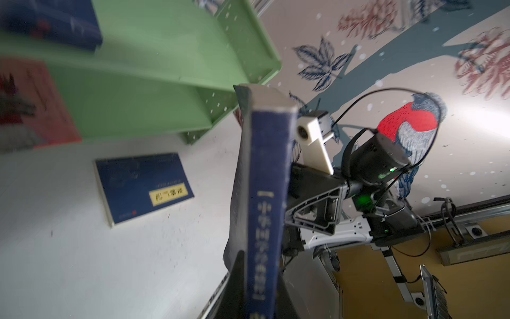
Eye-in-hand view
Suppose the fingers open to 7 centimetres. Is the navy book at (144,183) narrow enough to slip between them? (Y/N)

N

As the camera sees it, how much left or right, up or down, and forward or back does the navy book at (144,183) need to travel to get to the yellow label at (167,194)?

3.9 centimetres right / 3.0 centimetres down / 2.8 centimetres forward

